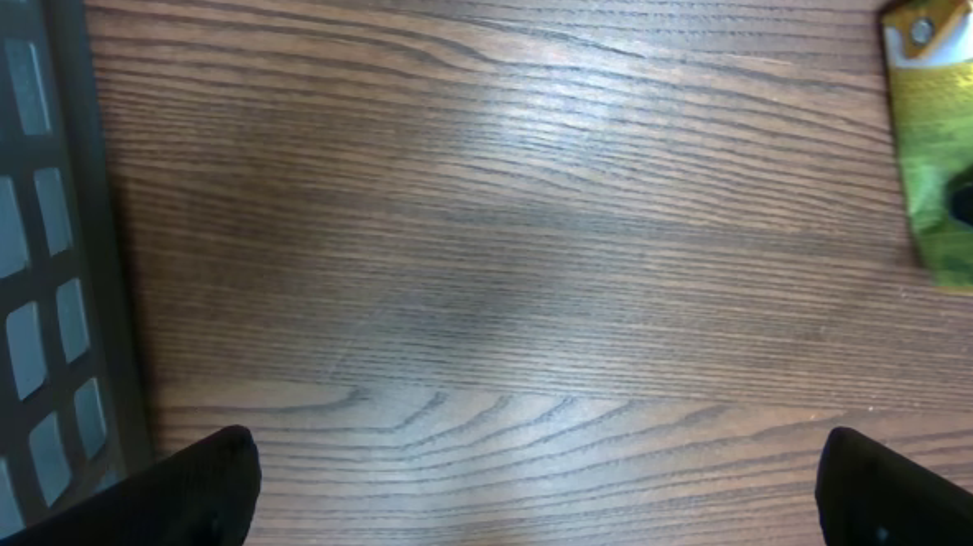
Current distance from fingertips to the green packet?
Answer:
9.6in
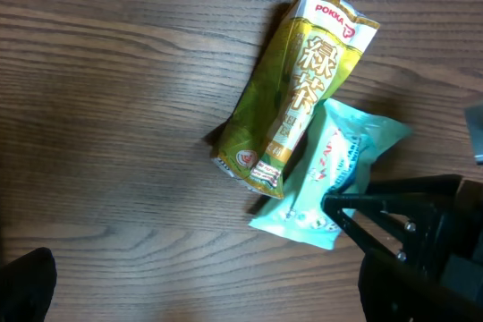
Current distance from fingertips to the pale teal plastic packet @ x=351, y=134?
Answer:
6.8in
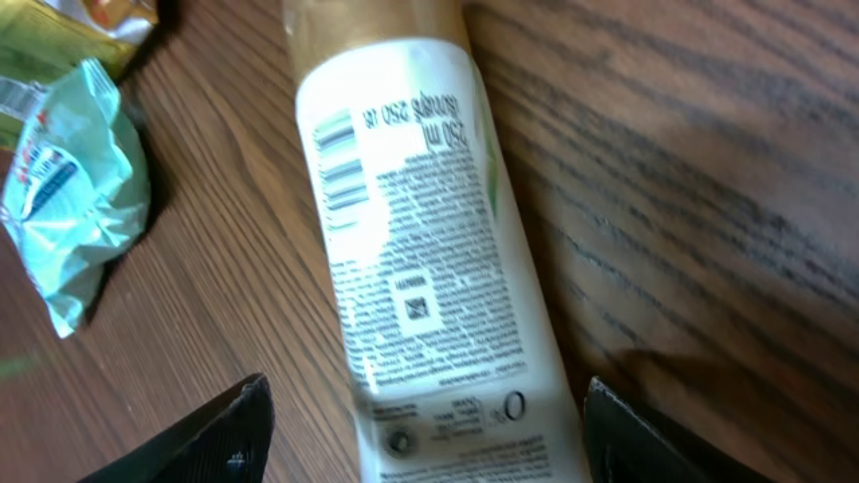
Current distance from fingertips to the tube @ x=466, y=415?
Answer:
0.4in
